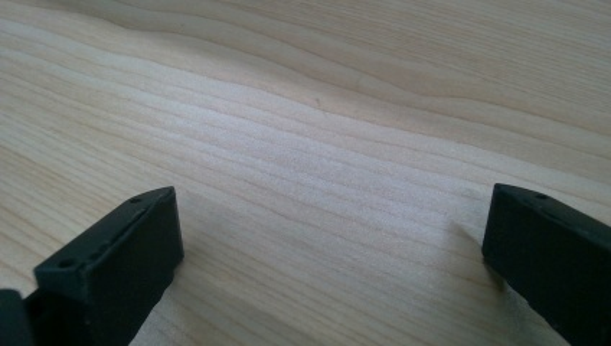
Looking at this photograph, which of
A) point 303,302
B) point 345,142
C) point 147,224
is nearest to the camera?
point 147,224

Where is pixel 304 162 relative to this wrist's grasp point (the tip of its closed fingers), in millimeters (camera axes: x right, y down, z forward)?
(-9, -12, -3)

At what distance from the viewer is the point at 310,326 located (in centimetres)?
8.7

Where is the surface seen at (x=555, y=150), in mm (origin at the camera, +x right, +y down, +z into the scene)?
(91, -8, 112)

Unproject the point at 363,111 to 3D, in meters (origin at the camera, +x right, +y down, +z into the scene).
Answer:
(0.023, -0.024, 0.120)

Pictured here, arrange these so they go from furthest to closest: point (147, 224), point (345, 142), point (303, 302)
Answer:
1. point (345, 142)
2. point (303, 302)
3. point (147, 224)

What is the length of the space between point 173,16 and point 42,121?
7.1 centimetres

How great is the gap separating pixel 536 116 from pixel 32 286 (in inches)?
6.99

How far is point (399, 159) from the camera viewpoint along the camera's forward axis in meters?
0.110

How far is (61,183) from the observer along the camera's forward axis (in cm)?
10.6

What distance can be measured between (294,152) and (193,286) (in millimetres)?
54

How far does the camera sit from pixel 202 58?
13.2 cm

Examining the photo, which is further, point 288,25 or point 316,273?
point 288,25

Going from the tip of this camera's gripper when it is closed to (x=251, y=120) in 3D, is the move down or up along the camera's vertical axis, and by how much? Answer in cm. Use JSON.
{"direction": "up", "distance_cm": 2.8}

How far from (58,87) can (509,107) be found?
17.9 centimetres

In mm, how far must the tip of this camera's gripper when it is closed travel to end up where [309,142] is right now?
21

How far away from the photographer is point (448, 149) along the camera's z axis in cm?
11.2

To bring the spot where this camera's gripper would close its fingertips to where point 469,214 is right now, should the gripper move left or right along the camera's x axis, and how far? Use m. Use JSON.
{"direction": "right", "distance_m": 0.045}

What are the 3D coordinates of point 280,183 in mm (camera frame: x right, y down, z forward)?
(-8, 3, 106)

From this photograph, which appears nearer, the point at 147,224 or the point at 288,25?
the point at 147,224

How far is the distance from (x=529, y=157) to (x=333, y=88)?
76mm

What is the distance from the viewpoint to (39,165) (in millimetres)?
109

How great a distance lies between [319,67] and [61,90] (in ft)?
0.342

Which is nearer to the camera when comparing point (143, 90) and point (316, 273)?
point (316, 273)

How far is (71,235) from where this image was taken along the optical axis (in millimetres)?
98

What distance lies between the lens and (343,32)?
139mm

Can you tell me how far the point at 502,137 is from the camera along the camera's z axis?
4.51 inches
